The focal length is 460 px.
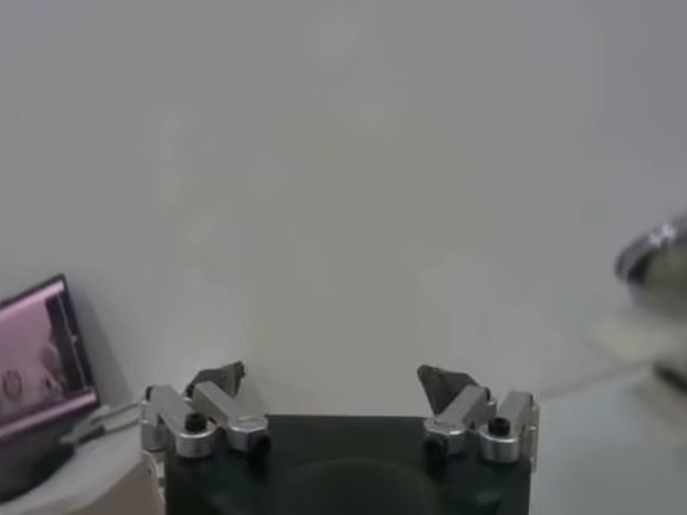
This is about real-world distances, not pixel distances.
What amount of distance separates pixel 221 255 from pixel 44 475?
0.372 meters

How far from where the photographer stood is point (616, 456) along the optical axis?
1.620ft

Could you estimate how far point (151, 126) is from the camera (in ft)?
2.421

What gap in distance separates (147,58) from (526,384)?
76.8 centimetres

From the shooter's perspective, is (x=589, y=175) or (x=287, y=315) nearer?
(x=589, y=175)

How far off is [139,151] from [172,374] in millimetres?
380

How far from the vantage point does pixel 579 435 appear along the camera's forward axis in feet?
1.808

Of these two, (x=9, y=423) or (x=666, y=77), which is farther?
(x=9, y=423)

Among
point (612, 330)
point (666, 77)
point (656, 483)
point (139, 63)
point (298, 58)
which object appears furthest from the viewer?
point (139, 63)

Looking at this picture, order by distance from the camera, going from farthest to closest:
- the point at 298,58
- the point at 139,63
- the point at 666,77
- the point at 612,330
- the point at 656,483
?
the point at 139,63, the point at 298,58, the point at 666,77, the point at 656,483, the point at 612,330

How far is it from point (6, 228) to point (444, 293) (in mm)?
792

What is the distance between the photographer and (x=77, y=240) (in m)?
0.785

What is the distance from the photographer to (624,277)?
349mm

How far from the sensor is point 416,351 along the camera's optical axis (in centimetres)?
68.7

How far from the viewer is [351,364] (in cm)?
70.8

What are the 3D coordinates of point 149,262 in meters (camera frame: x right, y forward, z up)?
(-0.330, 0.760, -0.008)

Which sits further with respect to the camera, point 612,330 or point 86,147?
point 86,147

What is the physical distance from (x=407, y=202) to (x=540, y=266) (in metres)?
0.200

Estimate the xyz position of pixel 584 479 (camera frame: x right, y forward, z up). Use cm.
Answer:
(24.7, 48.3, -22.8)

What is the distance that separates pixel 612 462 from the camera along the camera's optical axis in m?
0.489

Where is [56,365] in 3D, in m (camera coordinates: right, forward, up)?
(-0.495, 0.759, -0.187)

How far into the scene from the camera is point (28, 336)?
77.4 centimetres

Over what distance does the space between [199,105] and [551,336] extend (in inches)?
24.65
